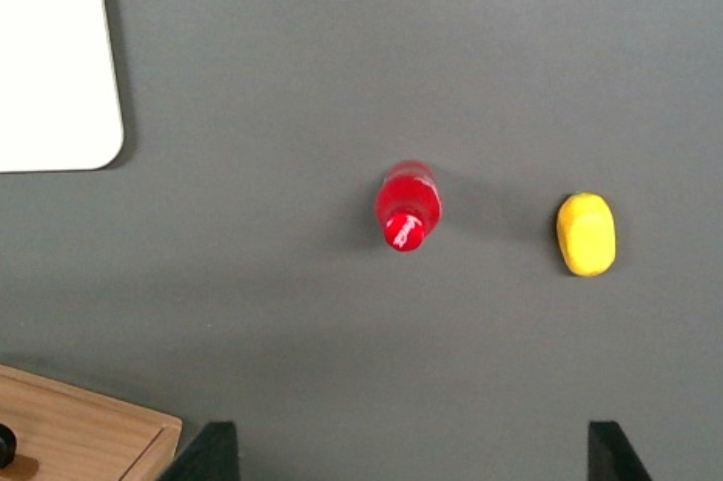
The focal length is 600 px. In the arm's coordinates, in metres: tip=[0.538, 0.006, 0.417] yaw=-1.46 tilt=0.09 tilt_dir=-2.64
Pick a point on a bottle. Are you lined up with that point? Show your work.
Bottle: at (407, 204)
Where the gripper would land: (417, 222)
Error right in the picture ≈ -0.007 m
Error up in the picture ≈ 0.010 m
Picture right, in the arm's axes = (cos(yaw), sin(yaw)) = (cos(-1.46), sin(-1.46)) = (0.111, -0.994)
Picture up, in the arm's axes = (-sin(yaw), cos(yaw)) = (0.994, 0.111)
Move = error right × picture right + error up × picture up = -0.007 × (0.111, -0.994) + 0.010 × (0.994, 0.111) = (0.009, 0.008) m
Target = tip + move = (0.538, 0.006) + (0.009, 0.008) = (0.547, 0.014) m
Length of the move = √(0.009² + 0.008²) = 0.012 m
Lined up (within 0.02 m)? 0.012 < 0.02, so yes
